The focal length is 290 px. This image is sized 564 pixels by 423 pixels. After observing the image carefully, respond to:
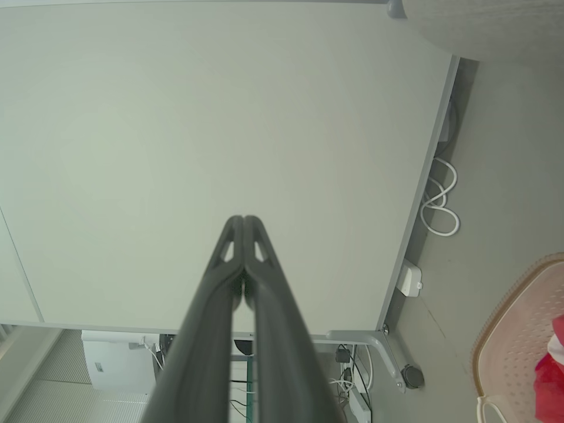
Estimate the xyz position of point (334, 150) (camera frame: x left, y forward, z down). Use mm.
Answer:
(-127, 727, -151)

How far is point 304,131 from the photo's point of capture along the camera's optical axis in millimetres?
700

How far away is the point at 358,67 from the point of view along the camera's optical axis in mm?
648

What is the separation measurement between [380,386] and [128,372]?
1049 millimetres

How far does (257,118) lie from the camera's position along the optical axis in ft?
2.22

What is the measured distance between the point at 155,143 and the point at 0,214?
0.54 meters

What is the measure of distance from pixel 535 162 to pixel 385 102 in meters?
0.30

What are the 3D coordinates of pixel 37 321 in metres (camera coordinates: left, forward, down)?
(0.868, 0.912, 0.394)

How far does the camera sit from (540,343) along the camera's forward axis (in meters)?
0.47

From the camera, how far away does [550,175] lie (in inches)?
20.94

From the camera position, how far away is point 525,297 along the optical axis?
419 millimetres

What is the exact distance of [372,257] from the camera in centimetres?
88.8

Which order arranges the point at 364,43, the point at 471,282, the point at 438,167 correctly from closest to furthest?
1. the point at 364,43
2. the point at 471,282
3. the point at 438,167

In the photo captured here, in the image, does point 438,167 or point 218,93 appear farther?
point 438,167

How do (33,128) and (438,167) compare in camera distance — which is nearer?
(33,128)

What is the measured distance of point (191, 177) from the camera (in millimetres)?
726

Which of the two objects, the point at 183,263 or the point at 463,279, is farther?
the point at 183,263

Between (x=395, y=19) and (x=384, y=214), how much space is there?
0.46 meters

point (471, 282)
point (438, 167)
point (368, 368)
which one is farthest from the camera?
point (368, 368)

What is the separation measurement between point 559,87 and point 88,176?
1.00m

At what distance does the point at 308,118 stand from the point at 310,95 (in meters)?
0.05

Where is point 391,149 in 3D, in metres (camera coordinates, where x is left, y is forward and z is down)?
(-0.267, 0.741, -0.153)

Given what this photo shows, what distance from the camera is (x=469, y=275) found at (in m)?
0.72
